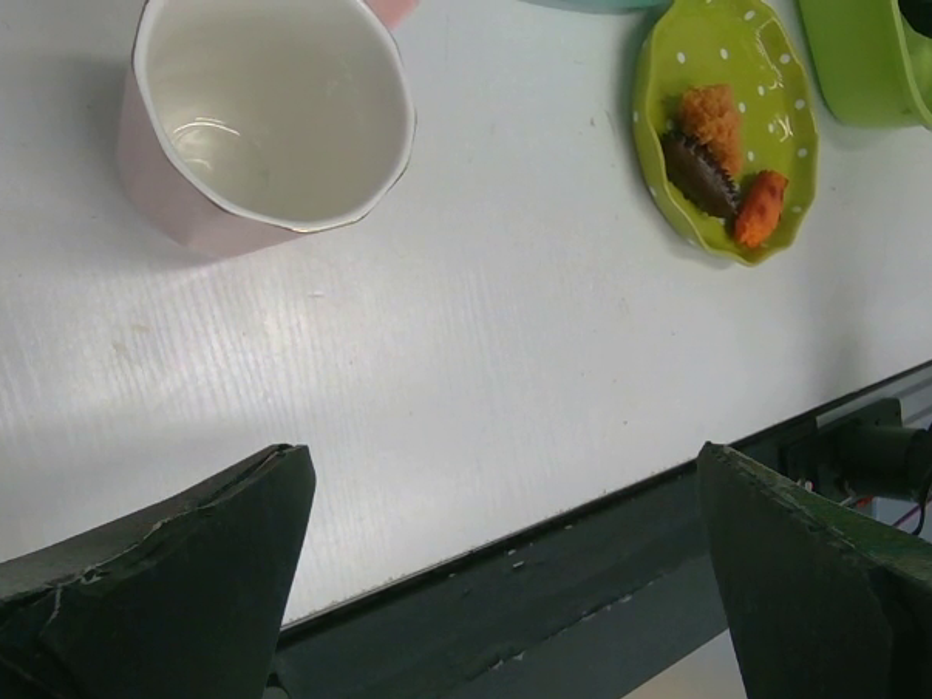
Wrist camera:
Since the green dotted plate seen at (714, 42) won't move, the mug seen at (269, 119) must go to the right in the image to meet it.
toward the mug seen at (269, 119), the camera-relative depth direction for the green dotted plate seen at (714, 42): closer
